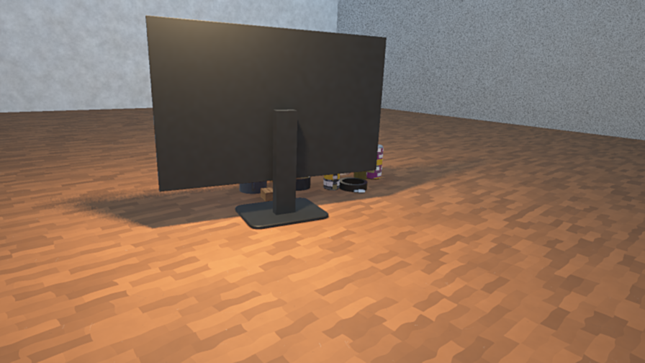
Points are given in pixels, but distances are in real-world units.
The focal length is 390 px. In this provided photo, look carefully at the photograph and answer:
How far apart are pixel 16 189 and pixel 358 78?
106.4cm

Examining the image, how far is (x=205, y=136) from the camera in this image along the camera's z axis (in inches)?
36.18

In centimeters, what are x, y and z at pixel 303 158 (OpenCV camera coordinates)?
(-5.1, -6.1, 105.6)

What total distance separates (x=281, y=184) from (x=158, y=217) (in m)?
0.325

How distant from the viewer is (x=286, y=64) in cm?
96.7

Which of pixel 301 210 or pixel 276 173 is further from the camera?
pixel 301 210

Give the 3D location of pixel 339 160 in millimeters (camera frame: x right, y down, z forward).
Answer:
(48, -58, 1112)

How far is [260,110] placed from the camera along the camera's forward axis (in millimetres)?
965

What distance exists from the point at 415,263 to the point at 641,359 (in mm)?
375

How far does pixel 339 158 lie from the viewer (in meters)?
1.110

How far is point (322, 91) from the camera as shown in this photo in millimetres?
1032

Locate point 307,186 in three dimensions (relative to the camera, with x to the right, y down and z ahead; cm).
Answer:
(-4.8, 1.5, 129.3)

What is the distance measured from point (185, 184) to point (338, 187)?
534 millimetres

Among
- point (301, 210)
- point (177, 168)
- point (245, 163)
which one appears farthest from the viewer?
point (301, 210)

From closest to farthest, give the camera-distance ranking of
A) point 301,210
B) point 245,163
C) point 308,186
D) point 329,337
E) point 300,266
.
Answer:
1. point 329,337
2. point 300,266
3. point 245,163
4. point 301,210
5. point 308,186

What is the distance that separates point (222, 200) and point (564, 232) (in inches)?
36.82

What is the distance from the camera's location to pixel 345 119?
1.086 metres

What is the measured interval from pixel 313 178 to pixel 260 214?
42.3 centimetres

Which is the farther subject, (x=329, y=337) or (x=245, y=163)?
(x=245, y=163)

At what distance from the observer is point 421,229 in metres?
1.001

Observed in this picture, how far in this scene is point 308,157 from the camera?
1.062 meters

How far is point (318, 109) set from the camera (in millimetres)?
1039
